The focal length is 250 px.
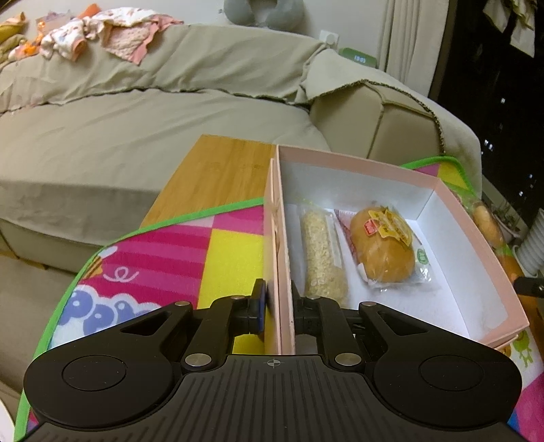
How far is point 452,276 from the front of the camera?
199mm

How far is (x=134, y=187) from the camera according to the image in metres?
0.411

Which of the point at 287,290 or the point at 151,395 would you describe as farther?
the point at 287,290

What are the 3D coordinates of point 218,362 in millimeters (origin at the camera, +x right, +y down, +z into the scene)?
(-14, 36, 58)

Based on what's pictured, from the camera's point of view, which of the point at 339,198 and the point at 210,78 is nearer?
the point at 339,198

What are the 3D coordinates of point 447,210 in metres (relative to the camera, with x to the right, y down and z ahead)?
(0.178, -0.013, 0.215)

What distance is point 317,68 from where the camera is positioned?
0.680 m

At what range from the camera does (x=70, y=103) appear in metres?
0.688

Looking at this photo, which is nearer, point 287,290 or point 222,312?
point 222,312

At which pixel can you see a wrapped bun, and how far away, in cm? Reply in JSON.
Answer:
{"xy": [382, 246], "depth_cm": 19.4}

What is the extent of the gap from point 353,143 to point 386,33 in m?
0.683

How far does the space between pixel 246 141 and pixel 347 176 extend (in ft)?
0.714

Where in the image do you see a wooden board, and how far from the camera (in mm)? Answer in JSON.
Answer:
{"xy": [211, 177], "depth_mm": 303}

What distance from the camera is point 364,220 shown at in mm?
219

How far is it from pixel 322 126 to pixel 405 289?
0.550 meters

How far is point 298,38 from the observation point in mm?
749

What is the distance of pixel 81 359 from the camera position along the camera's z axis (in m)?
0.048

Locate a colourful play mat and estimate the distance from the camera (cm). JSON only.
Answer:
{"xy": [163, 251], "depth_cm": 19.3}

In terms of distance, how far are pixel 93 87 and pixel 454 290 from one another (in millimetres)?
1245

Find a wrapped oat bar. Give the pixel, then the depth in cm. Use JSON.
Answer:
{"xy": [323, 253], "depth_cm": 18.8}

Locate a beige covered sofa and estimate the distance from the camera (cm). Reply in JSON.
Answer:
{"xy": [135, 135], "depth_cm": 49.4}

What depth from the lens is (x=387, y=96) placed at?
1.171 ft

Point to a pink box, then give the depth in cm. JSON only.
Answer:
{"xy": [465, 224], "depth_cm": 18.9}
